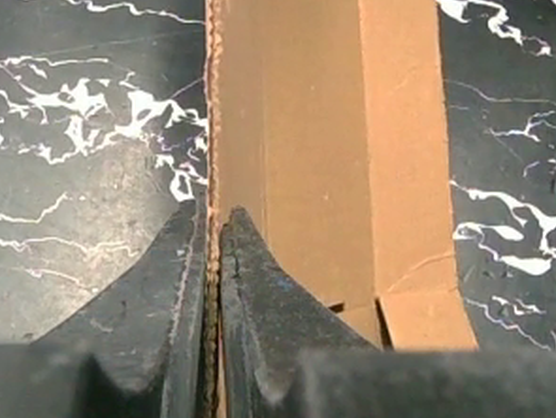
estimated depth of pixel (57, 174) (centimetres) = 37.7
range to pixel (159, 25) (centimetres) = 41.1
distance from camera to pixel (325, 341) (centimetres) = 8.3
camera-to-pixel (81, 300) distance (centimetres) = 36.2
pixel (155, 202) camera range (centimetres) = 38.1
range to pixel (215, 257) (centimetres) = 12.5
